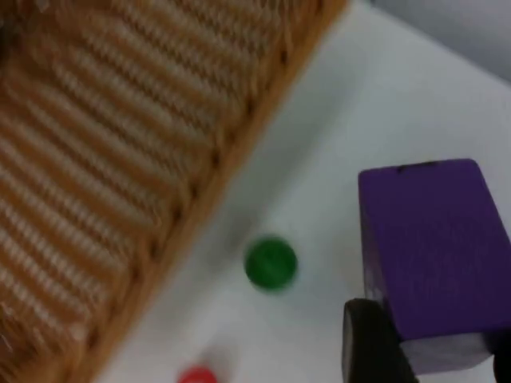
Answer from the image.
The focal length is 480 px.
Which fits the blank to make this true, farther from or closer to: 'the green ball is ___ the camera than the purple block at <437, 246>'? farther from
A curtain drawn sideways across the camera's view hides the green ball sooner than the purple block at <437, 246>. Was it drawn from the left or right? left
If they were matching objects, which would take up fewer pixels in this wrist-camera shot, the purple block at <437, 246> or the green ball? the green ball
If the purple block at <437, 246> were spun around to face directly away from the green ball, which side of the picture would it be facing, right or left? right
